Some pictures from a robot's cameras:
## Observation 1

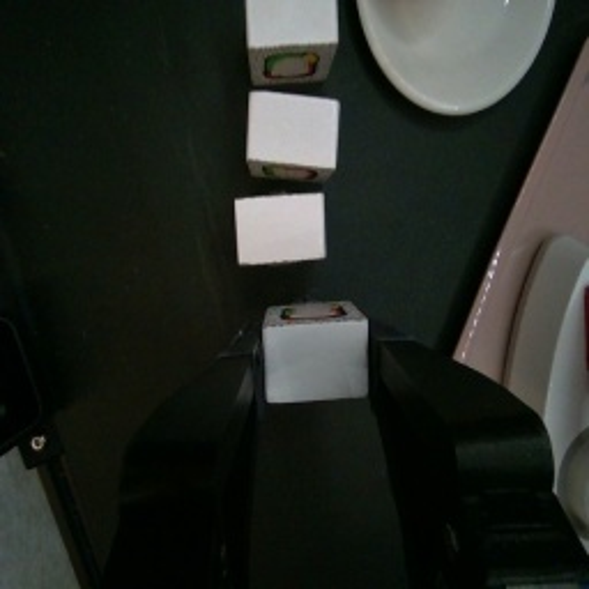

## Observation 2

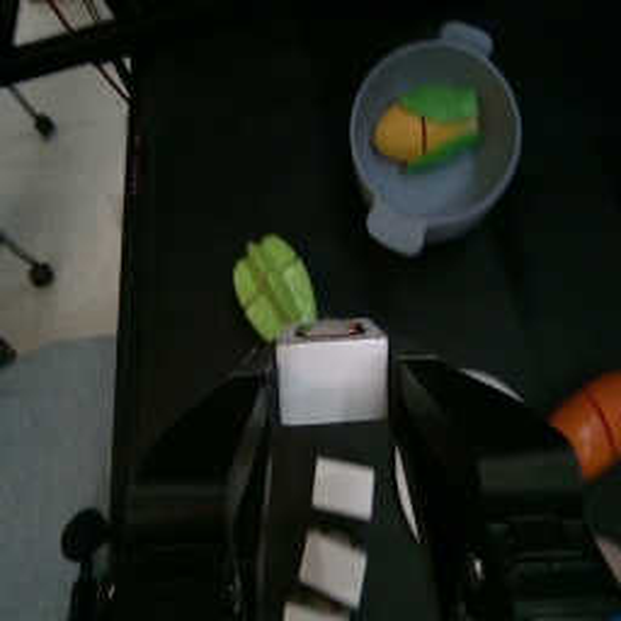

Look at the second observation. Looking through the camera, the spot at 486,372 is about 27.7cm away.
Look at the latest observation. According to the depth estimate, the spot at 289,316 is 27.5cm from the camera.
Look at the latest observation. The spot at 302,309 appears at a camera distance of 27.7cm.
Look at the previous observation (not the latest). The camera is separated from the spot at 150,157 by 19.2cm.
